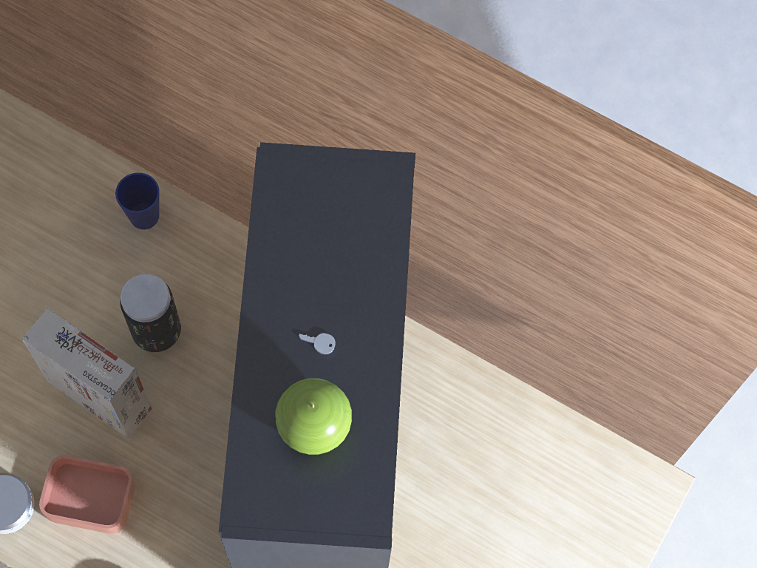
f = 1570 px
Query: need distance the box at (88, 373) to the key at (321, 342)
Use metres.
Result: About 0.55 metres.
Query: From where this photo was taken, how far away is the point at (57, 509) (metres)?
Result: About 2.32 metres.
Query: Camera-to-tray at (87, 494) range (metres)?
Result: About 2.32 metres.
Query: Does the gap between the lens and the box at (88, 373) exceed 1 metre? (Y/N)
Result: Y.
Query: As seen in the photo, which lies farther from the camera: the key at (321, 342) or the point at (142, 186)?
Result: The point at (142, 186).
